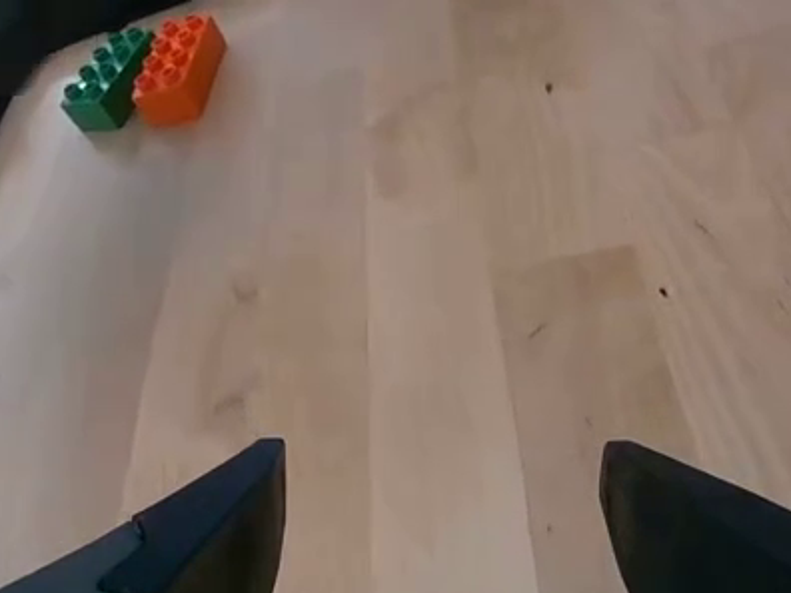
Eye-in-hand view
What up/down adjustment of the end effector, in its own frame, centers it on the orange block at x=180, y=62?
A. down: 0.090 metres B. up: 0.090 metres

B

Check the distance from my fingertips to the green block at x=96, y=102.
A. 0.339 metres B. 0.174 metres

A

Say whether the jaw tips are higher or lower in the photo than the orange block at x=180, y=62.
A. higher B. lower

B

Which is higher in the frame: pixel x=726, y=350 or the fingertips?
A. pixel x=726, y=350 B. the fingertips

A

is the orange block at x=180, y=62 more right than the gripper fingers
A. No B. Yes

A

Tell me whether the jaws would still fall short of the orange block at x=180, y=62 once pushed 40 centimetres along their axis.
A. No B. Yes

A

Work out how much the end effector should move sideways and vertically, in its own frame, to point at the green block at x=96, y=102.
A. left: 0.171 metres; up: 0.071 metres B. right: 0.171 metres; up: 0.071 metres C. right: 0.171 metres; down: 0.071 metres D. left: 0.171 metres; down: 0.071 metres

A

